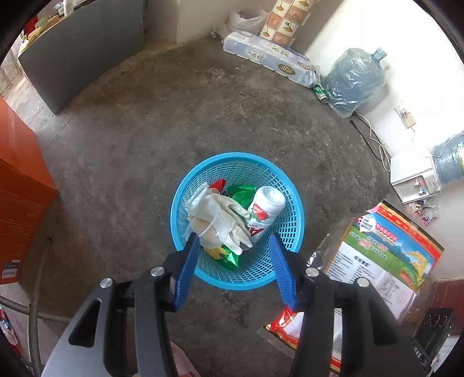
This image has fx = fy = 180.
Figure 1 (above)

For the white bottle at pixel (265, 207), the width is 60 millimeters.
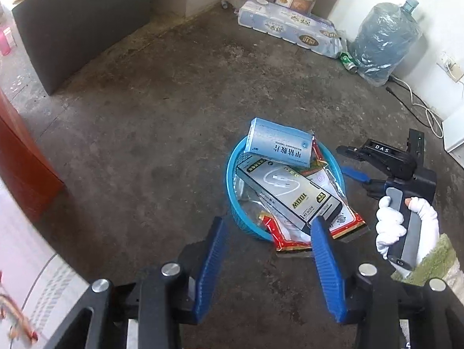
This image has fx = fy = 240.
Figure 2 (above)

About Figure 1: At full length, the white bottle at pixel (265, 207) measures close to 95 millimeters.
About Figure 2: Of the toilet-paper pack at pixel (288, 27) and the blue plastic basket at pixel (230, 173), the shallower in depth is the blue plastic basket.
